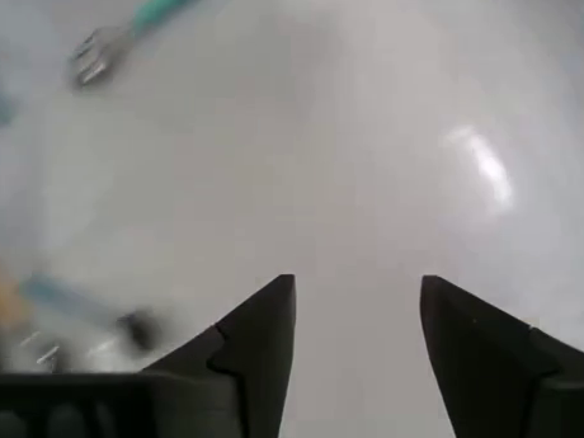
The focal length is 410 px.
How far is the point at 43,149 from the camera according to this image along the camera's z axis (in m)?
0.420

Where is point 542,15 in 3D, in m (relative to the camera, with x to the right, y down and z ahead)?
(0.177, -0.144, 0.278)

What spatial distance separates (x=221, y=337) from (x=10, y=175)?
1.495 feet

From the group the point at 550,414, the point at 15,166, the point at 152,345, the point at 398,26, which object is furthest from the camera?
the point at 15,166

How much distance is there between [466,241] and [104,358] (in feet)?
1.073

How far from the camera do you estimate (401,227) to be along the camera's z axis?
0.989 ft

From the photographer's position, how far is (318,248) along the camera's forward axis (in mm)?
321

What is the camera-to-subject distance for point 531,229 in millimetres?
272

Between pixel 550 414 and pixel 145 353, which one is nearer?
pixel 550 414

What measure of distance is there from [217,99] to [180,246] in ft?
0.429

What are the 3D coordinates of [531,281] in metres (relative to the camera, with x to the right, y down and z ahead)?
(0.165, 0.043, 0.271)

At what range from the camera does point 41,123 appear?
42.3 cm

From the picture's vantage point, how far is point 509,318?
76 millimetres

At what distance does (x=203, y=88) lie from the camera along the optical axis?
36.5 centimetres

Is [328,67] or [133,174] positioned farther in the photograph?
[133,174]

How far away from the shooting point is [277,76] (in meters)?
0.342

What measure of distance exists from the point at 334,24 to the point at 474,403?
0.318 m

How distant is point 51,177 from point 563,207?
1.459 ft

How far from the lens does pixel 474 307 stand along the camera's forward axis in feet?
0.267

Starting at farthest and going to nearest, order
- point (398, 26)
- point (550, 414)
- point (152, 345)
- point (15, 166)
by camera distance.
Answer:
point (15, 166) → point (152, 345) → point (398, 26) → point (550, 414)

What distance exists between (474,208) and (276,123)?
169 mm

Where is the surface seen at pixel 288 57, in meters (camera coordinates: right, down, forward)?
(-0.002, -0.133, 0.340)

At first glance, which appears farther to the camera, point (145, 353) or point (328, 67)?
point (145, 353)
